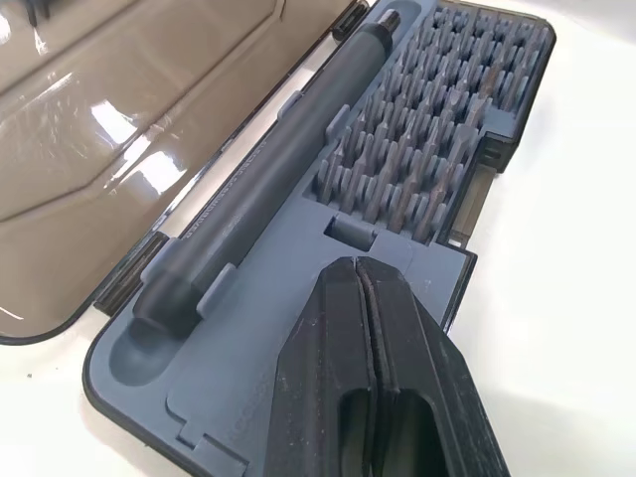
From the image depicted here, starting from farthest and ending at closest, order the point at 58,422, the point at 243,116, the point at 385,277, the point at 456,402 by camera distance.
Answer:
the point at 243,116 → the point at 58,422 → the point at 385,277 → the point at 456,402

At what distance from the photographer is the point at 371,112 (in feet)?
0.446

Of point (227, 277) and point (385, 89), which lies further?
point (385, 89)

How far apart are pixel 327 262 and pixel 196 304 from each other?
36 mm

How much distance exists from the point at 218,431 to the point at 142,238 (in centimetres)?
6.9

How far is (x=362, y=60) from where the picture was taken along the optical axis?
0.472 ft

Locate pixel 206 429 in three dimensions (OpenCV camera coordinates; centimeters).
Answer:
(-2.5, 4.3, 8.8)

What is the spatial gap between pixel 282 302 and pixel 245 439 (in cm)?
3.4

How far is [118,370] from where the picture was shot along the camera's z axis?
9.8cm

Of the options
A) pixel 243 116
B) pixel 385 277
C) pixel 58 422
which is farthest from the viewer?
pixel 243 116

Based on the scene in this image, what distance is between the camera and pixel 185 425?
3.51 inches

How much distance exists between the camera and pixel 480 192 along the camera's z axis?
128 millimetres

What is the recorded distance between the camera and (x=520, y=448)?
103mm

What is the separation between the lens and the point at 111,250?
128 mm

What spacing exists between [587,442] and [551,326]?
32 mm

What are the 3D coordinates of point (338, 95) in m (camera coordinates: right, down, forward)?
(0.007, -0.050, 0.135)

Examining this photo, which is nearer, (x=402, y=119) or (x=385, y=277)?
(x=385, y=277)

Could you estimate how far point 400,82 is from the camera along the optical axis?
142 mm

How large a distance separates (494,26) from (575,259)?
98 millimetres

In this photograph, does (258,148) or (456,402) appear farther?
(258,148)

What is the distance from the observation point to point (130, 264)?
0.120 meters

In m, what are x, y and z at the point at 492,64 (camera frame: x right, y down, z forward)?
(0.066, -0.067, 0.148)

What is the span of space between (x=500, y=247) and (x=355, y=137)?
0.062 metres
